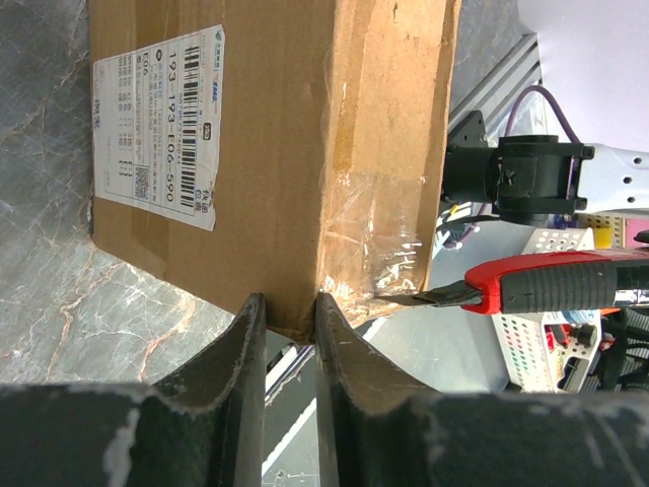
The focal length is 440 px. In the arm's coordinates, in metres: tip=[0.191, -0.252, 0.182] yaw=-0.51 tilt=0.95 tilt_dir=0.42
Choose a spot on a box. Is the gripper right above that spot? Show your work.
Box: at (269, 141)
Going straight down, the gripper lands at: (115, 239)
Gap right in the picture: about -0.006 m (as if seen from straight overhead; perspective puts the point's pixel right of the landing spot)
Gap up in the picture: about 0.053 m
Picture right, in the arm's axes = (cos(yaw), sin(yaw)) = (cos(-0.51), sin(-0.51)) = (0.873, -0.488)
Picture up, in the arm's axes = (-sin(yaw), cos(yaw)) = (0.488, 0.873)
Move = gap right * picture right + gap up * picture up = -0.006 * (0.873, -0.488) + 0.053 * (0.488, 0.873) = (0.021, 0.049) m
Target = tip + move = (0.191, -0.252) + (0.021, 0.049) = (0.212, -0.203) m
Distance to move = sqrt(0.021^2 + 0.049^2) = 0.053 m
Lined up (within 0.02 m)? 0.053 >= 0.02, so no
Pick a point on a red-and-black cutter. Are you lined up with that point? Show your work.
Red-and-black cutter: at (622, 278)
Going straight down, the gripper lands at: (115, 239)
Gap right in the picture: about 0.075 m
Gap up in the picture: about 0.009 m (as if seen from straight overhead; perspective puts the point's pixel below the landing spot)
Picture right, in the arm's axes = (cos(yaw), sin(yaw)) = (cos(-0.51), sin(-0.51)) = (0.873, -0.488)
Picture up, in the arm's axes = (-sin(yaw), cos(yaw)) = (0.488, 0.873)
Move = gap right * picture right + gap up * picture up = 0.075 * (0.873, -0.488) + 0.009 * (0.488, 0.873) = (0.070, -0.029) m
Target = tip + move = (0.191, -0.252) + (0.070, -0.029) = (0.261, -0.281) m
Distance to move = sqrt(0.070^2 + (-0.029)^2) = 0.076 m
Lined up (within 0.02 m)? 0.076 >= 0.02, so no
